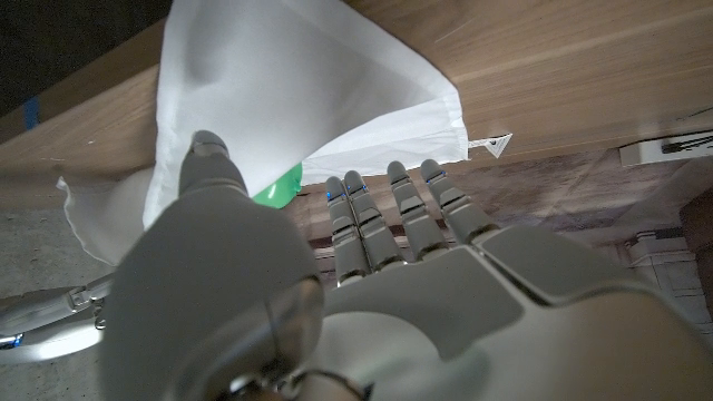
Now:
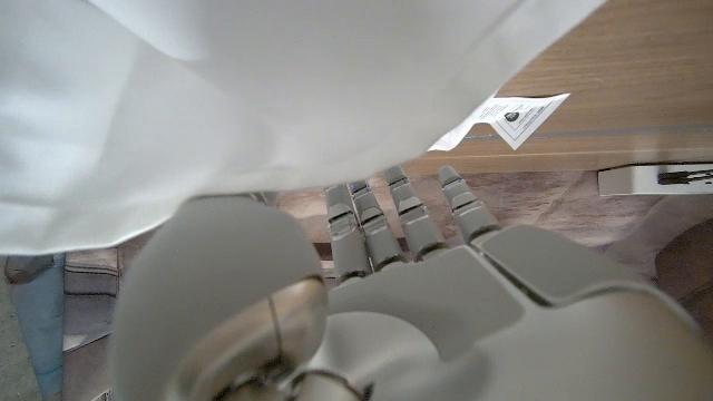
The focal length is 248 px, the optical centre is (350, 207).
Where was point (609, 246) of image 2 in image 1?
[633, 206]
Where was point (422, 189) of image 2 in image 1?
[472, 179]
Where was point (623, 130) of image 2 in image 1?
[578, 136]
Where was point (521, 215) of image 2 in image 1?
[553, 189]
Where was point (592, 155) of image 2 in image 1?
[589, 143]
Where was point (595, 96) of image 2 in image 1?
[532, 134]
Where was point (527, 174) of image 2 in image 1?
[556, 158]
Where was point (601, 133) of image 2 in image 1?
[566, 138]
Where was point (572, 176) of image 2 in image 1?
[595, 154]
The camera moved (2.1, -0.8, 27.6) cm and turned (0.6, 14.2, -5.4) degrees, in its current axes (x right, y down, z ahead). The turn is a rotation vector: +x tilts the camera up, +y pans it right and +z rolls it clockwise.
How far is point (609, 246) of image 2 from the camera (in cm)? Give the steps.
Match in image 1: (633, 206)
Lens distortion: small
Corrected for the turn = (633, 206) rotated by (-0.6, -14.2, 5.4) degrees = (520, 227)
Parallax in x = 520 − 609 = -89 px
Pixels from centre = 520 − 350 = 170 px
Depth = (focal length × move right − pixels from centre × move ahead) / parallax = (248 × 2.1 − 170 × 27.6) / (-89) = (520.8 − 4692) / (-89) = -4171.2 / (-89) = 46.9 cm
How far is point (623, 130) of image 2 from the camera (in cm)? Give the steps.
Match in image 1: (578, 136)
Lens distortion: small
Corrected for the turn = (578, 136) rotated by (-0.6, -14.2, 5.4) degrees = (488, 166)
Parallax in x = 488 − 623 = -135 px
Pixels from centre = 488 − 350 = 138 px
Depth = (focal length × move right − pixels from centre × move ahead) / parallax = (248 × 2.1 − 138 × 27.6) / (-135) = (520.8 − 3808.8) / (-135) = -3288 / (-135) = 24.4 cm
